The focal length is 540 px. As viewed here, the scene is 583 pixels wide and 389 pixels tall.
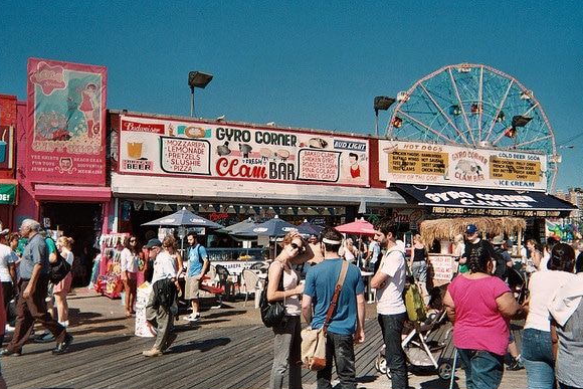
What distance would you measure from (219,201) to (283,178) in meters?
2.53

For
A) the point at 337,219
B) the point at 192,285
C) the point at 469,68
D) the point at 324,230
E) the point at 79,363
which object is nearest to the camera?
the point at 324,230

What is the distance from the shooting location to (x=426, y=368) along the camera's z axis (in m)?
6.43

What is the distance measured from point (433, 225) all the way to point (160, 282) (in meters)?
14.0

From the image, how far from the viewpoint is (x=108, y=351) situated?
25.5 feet

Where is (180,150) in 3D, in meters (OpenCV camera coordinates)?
(-3.63, -1.44, 17.73)

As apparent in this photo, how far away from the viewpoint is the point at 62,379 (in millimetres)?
6279

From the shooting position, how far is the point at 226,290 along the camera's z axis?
13.7 meters

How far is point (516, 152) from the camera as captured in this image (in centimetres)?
2439

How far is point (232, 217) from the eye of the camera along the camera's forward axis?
61.1 feet

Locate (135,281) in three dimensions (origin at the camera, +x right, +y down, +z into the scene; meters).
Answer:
(-3.29, 1.84, 11.41)

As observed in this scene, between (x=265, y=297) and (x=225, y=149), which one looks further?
(x=225, y=149)

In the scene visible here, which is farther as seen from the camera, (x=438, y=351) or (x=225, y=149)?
(x=225, y=149)

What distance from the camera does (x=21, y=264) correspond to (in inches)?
293

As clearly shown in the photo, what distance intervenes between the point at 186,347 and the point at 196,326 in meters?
1.92

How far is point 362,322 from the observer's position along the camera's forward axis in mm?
4781

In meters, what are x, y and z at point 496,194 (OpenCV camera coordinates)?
(8.77, 0.00, 23.01)

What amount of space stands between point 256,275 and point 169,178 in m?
6.23

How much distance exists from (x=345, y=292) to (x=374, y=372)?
2.62 metres

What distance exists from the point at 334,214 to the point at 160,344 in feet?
44.2

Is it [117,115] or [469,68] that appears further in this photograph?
[469,68]

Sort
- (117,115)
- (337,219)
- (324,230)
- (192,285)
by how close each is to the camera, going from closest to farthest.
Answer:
1. (324,230)
2. (192,285)
3. (117,115)
4. (337,219)

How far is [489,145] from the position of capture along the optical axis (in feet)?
82.9
